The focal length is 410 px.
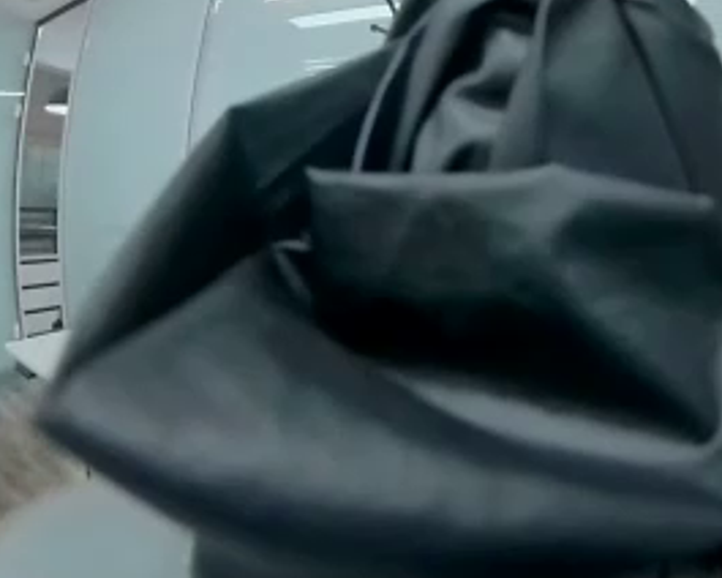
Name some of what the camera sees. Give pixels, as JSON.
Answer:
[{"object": "umbrella", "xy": [524, 290]}]

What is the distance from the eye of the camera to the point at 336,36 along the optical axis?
1.556m

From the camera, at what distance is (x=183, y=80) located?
202.0 centimetres

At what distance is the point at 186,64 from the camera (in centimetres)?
200.5

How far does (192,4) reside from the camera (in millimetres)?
1966

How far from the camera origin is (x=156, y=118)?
2.136 meters

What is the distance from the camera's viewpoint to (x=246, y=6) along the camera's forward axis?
177.7cm

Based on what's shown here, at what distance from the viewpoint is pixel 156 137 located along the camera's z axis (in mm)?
2143

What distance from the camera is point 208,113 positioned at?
1.943 meters
